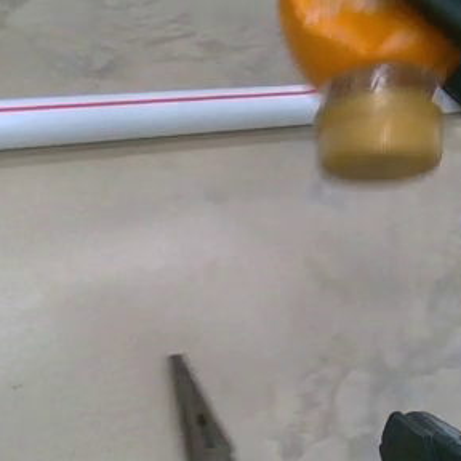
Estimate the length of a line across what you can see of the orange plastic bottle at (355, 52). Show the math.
Physical size ≈ 5.1 cm
Opposite edges: (290, 52), (458, 52)
Size in the image = 458 − 290 = 168 px
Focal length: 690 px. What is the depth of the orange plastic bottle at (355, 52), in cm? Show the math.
Depth = focal length × physical size ÷ size in the image = 690 × 5.1 ÷ 168 = 20.9 cm
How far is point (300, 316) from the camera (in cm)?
39.8
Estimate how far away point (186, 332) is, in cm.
36.6
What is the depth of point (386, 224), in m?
0.453
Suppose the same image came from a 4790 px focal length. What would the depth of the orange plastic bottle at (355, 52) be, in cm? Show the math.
Depth = focal length × physical size ÷ size in the image = 4790 × 5.1 ÷ 168 = 145.4 cm
